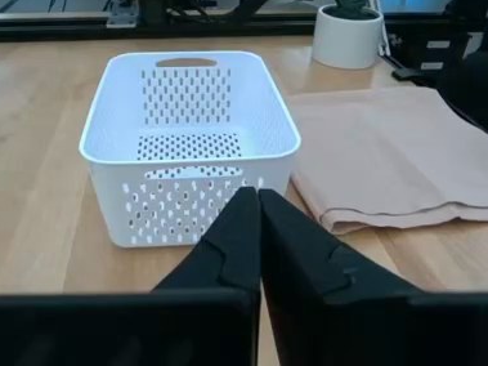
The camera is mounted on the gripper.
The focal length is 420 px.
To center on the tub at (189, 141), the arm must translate left.
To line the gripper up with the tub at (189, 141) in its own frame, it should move 45 millimeters to the left and 92 millimeters down.
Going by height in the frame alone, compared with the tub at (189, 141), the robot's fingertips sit lower.
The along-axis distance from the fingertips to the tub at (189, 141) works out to 300 millimeters.
